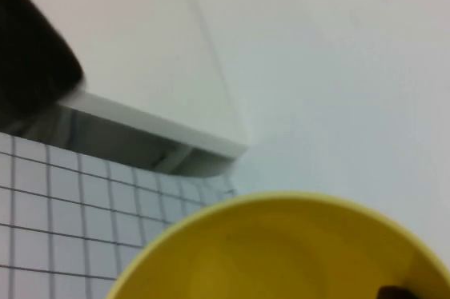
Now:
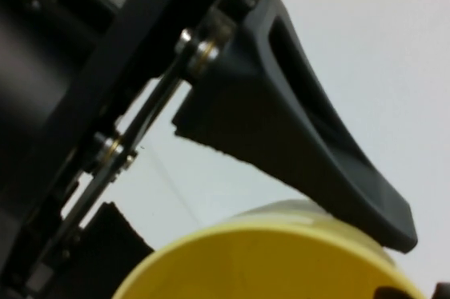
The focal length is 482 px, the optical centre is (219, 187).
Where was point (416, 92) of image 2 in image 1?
out of view
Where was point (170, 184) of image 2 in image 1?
[201, 33]
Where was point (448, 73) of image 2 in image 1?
out of view
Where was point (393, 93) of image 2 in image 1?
out of view
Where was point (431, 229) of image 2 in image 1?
[444, 114]
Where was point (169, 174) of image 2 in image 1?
[202, 22]
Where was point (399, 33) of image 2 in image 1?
out of view
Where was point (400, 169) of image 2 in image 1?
[434, 44]
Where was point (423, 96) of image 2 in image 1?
out of view
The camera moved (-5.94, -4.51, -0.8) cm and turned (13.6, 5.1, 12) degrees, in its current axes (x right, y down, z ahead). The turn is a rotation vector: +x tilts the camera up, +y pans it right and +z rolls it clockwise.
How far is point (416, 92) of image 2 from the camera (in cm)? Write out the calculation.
In image 1: out of view, so can't triangulate
Estimated depth ≈ 60.0 cm
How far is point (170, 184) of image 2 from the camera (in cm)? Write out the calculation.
In image 1: (201, 33)
Lens distortion: small
With the camera's turn undone = (201, 33) rotated by (-13.6, -5.1, -12) degrees = (141, 162)
Shift in x = 141 − 170 = -29 px
Pixels from centre = 141 − 219 = -78 px
Depth = (focal length × move right − pixels from centre × move ahead) ÷ shift = (482 × (-5.94) − (-78) × (-0.8)) ÷ (-29) = (-2863.08 − 62.4) ÷ (-29) = -2925.48 ÷ (-29) = 100.9 cm
